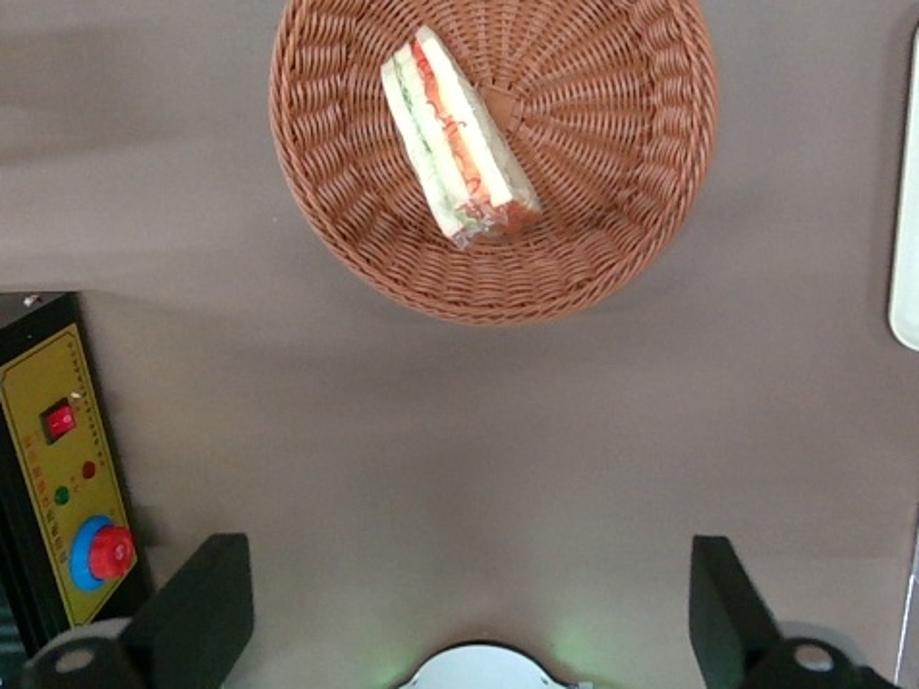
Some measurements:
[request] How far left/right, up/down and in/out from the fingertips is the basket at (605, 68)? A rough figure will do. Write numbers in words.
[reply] Right six centimetres, up sixteen centimetres and forward thirty-eight centimetres
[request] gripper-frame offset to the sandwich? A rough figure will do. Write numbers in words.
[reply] Left three centimetres, up ten centimetres and forward thirty-one centimetres
